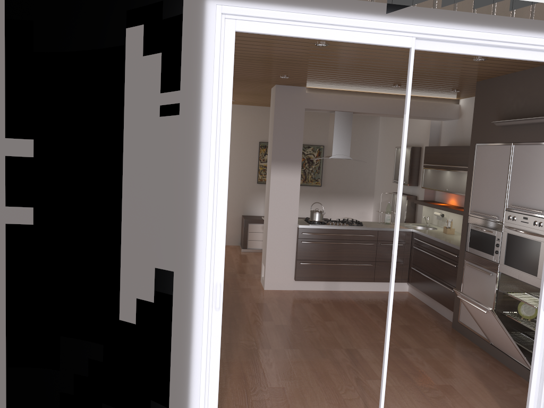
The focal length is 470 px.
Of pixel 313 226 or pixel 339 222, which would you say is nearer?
pixel 313 226

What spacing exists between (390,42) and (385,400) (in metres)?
2.59

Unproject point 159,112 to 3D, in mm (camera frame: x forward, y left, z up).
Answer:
(2547, 607, 492)

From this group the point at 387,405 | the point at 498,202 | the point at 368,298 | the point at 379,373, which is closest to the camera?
the point at 387,405

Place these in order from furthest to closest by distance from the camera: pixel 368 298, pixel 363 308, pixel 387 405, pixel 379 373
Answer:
pixel 368 298 > pixel 363 308 > pixel 379 373 > pixel 387 405

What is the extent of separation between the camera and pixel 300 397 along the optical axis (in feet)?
11.7

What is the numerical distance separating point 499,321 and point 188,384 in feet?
8.64

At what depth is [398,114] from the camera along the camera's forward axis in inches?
249

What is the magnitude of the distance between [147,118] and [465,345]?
394 cm

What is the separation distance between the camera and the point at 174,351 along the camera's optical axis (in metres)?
2.71

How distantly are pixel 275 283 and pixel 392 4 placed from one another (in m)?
4.32

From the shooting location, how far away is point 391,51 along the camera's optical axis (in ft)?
12.6

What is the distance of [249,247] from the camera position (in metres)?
8.67

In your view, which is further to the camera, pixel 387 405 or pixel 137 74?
pixel 387 405

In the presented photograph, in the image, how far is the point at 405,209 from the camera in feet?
23.8

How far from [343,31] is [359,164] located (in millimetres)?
6830

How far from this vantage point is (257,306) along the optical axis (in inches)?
221

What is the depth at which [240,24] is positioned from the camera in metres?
2.58

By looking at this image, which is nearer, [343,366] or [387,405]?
[387,405]

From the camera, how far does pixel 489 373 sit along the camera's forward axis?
4172 millimetres

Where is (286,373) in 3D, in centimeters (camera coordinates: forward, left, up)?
(394, -12, -142)

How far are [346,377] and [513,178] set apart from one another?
2.37m

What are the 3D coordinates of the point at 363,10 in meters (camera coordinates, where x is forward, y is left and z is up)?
(2.64, -0.51, 1.08)
